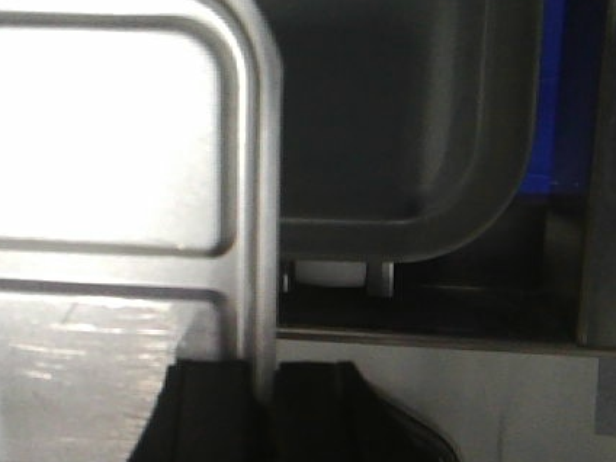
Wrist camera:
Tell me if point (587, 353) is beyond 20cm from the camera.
Yes
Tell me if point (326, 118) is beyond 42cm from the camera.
No
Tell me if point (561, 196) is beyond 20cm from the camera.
Yes
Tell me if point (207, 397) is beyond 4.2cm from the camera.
Yes
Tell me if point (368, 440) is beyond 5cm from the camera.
Yes
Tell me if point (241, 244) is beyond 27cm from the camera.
No
